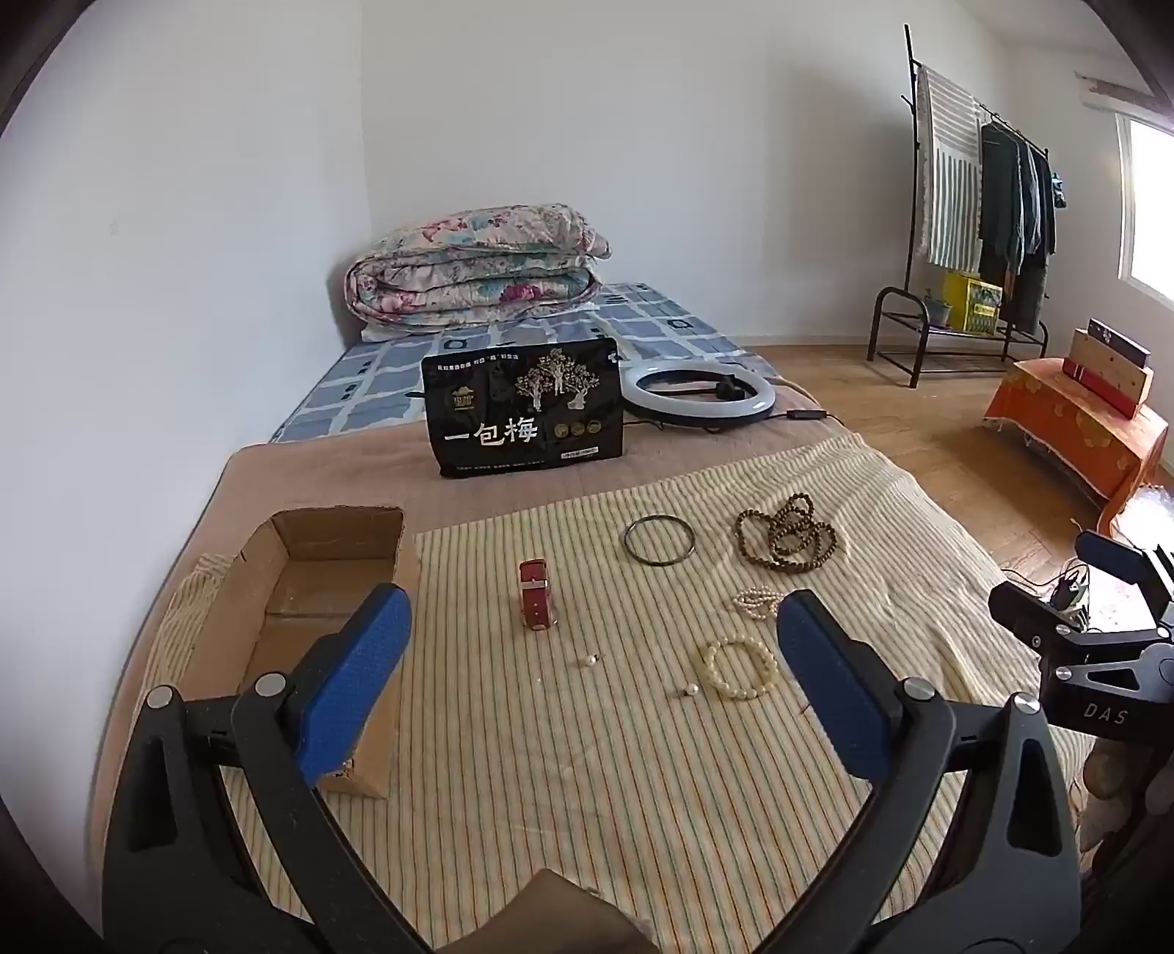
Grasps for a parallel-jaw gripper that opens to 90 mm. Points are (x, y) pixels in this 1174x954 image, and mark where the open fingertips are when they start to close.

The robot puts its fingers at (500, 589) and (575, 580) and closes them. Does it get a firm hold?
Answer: Yes

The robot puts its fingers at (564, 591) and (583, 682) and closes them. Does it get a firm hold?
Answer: No

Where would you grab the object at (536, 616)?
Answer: [[513, 607], [564, 602]]

